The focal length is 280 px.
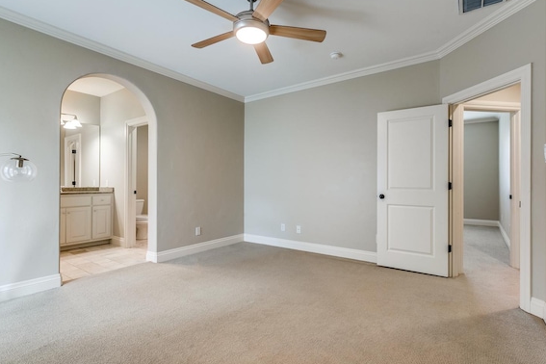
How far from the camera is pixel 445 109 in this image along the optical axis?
3095 mm

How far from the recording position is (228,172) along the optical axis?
192 inches

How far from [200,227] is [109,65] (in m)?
2.47

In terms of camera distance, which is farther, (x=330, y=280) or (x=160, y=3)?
(x=330, y=280)

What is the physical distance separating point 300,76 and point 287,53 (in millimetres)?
791

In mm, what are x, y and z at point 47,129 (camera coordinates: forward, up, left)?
(2875, 531, 2264)

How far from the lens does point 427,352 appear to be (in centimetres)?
177

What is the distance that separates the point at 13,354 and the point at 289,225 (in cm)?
338

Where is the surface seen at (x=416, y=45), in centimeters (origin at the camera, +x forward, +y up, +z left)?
(308, 155, -163)

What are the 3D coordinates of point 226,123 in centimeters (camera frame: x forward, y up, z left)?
(481, 101, 79)

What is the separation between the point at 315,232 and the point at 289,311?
2032 millimetres

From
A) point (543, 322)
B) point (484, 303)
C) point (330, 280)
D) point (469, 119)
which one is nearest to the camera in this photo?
point (543, 322)

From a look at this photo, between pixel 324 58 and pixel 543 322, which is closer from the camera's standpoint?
pixel 543 322

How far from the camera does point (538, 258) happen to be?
216 cm

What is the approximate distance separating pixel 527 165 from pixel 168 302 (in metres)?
3.29

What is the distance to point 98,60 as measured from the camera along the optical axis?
10.5 ft

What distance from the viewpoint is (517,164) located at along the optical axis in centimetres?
357

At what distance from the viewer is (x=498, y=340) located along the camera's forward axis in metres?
1.89

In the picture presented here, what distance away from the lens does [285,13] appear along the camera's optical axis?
2513 mm

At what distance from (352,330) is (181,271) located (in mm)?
2200

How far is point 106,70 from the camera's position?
3265 millimetres

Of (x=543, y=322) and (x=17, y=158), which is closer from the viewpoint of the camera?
(x=543, y=322)

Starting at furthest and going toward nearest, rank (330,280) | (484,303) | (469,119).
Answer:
1. (469,119)
2. (330,280)
3. (484,303)
